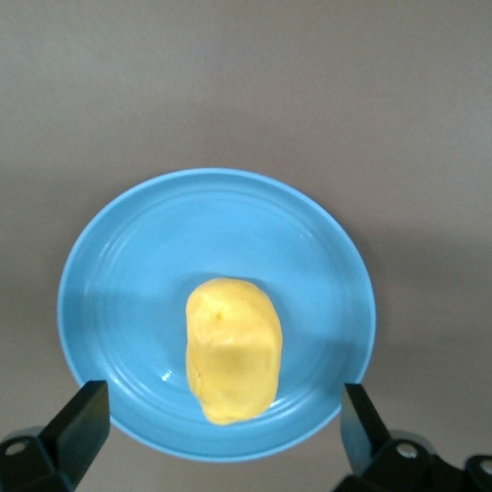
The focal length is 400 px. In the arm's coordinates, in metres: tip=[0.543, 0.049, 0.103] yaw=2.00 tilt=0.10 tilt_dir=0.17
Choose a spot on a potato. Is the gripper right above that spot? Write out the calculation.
Potato: pixel (233, 322)
Spot straight below the gripper: (237, 329)
Error right in the image ≈ -0.002 m
Error up in the image ≈ 0.003 m
Image right, in the arm's axes = (cos(yaw), sin(yaw)) = (cos(2.00), sin(2.00)) = (-0.416, 0.909)
Image up, in the arm's axes = (-sin(yaw), cos(yaw)) = (-0.909, -0.416)
Move = error right × image right + error up × image up = -0.002 × (-0.416, 0.909) + 0.003 × (-0.909, -0.416) = (-0.002, -0.003) m
Target = tip + move = (0.543, 0.049) + (-0.002, -0.003) = (0.541, 0.046) m
Length of the move = √((-0.002)² + (-0.003)²) = 0.004 m
Lined up (within 0.02 m)? 0.004 < 0.02, so yes
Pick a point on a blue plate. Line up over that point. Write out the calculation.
Blue plate: pixel (187, 228)
Spot straight below the gripper: (237, 329)
Error right in the image ≈ -0.033 m
Error up in the image ≈ 0.053 m
Image right, in the arm's axes = (cos(yaw), sin(yaw)) = (cos(2.00), sin(2.00)) = (-0.416, 0.909)
Image up, in the arm's axes = (-sin(yaw), cos(yaw)) = (-0.909, -0.416)
Move = error right × image right + error up × image up = -0.033 × (-0.416, 0.909) + 0.053 × (-0.909, -0.416) = (-0.034, -0.052) m
Target = tip + move = (0.543, 0.049) + (-0.034, -0.052) = (0.509, -0.003) m
Length of the move = √((-0.034)² + (-0.052)²) = 0.062 m
Lined up before the move (within 0.02 m)? 0.062 ≥ 0.02, so no
